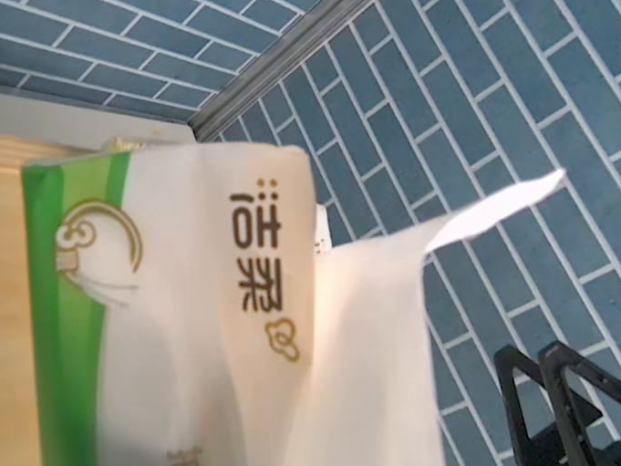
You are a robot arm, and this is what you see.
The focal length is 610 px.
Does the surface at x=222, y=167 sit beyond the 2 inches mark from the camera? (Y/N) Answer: Y
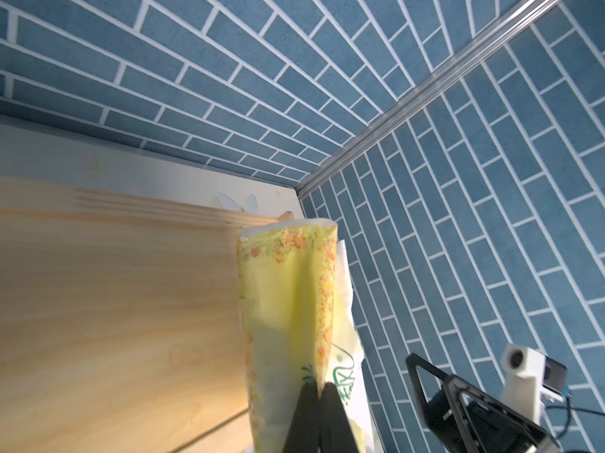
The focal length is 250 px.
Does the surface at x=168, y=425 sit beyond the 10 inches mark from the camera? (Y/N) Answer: N
